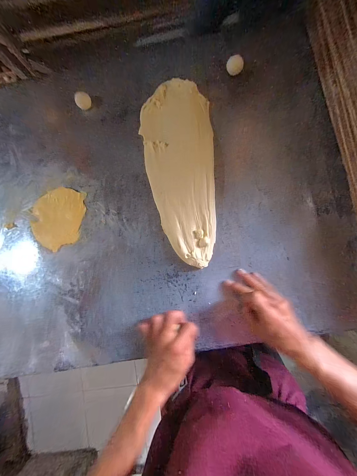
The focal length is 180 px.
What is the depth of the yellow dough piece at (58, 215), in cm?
37.5
